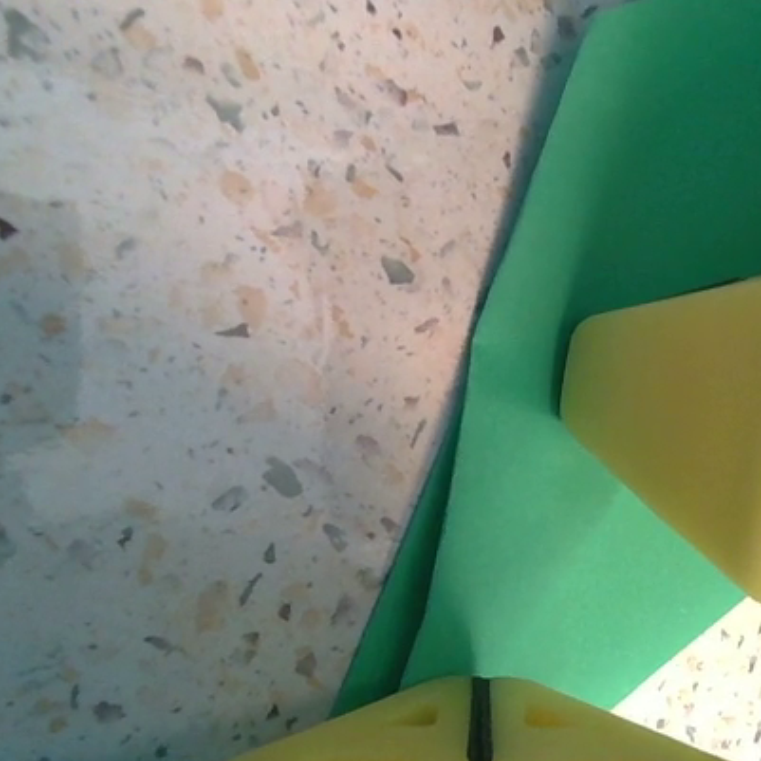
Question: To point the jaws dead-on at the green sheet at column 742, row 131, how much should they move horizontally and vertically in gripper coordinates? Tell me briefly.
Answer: It's 4.0 centimeters to the right and 6.4 centimeters up.

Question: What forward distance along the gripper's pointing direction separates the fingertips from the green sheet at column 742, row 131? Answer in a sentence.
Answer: The forward distance from the fingertips along the gripper's pointing direction to the green sheet at column 742, row 131 is 5.7 centimeters.

